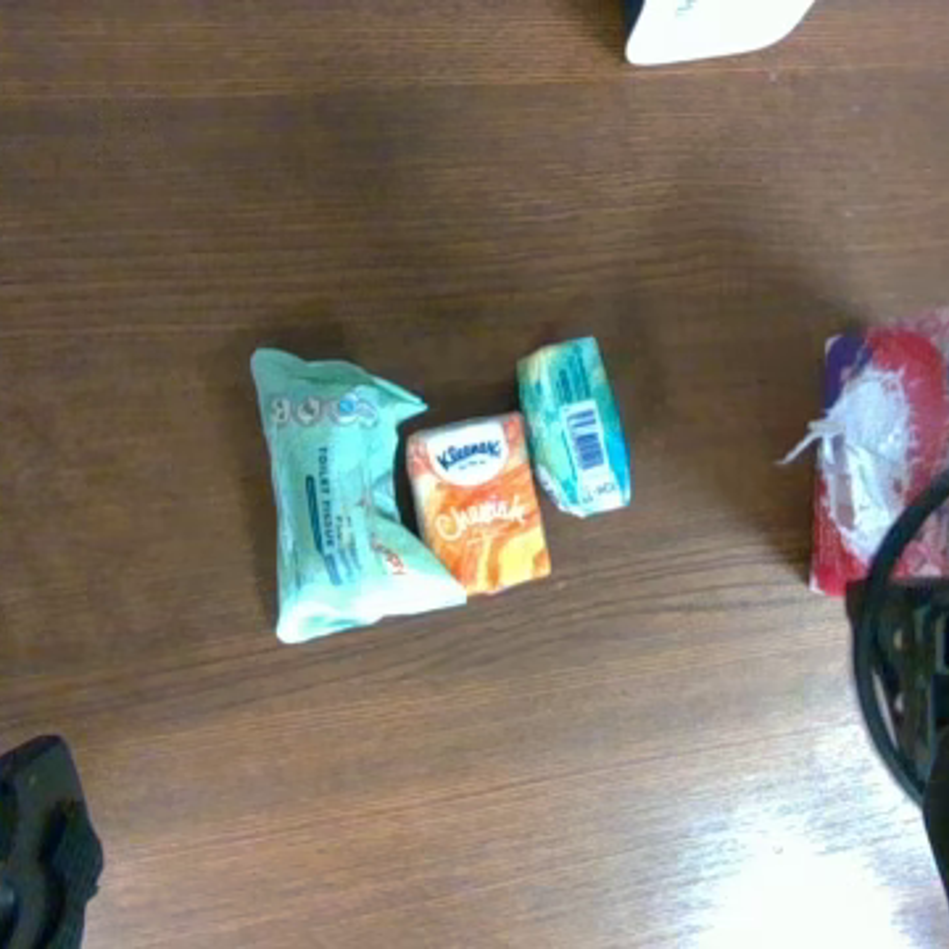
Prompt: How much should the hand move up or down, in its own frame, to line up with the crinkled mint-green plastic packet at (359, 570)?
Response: Move 11.9 cm down.

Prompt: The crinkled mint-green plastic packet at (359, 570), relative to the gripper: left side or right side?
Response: Confirmed: left.

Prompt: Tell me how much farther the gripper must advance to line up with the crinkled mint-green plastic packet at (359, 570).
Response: 23.0 cm ahead.

